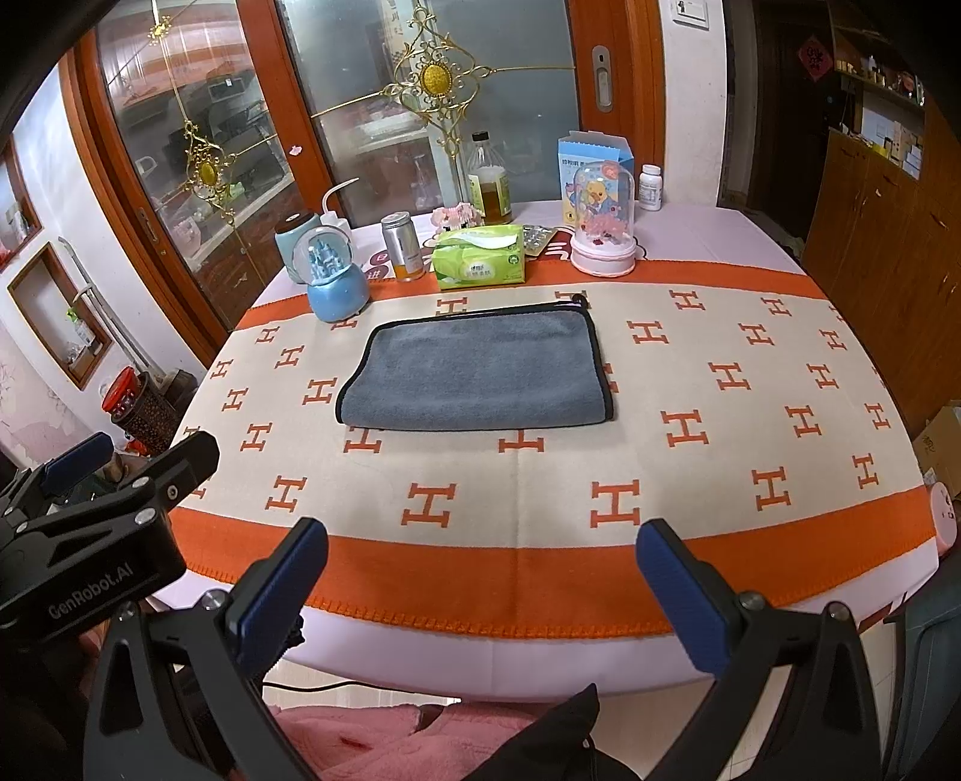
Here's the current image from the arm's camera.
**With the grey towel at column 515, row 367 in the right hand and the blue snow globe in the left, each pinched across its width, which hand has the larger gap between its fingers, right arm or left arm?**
right arm

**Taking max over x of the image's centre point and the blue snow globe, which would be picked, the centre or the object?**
the centre

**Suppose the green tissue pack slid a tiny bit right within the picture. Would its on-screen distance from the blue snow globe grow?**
yes

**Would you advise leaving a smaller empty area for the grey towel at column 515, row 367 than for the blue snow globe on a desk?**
no

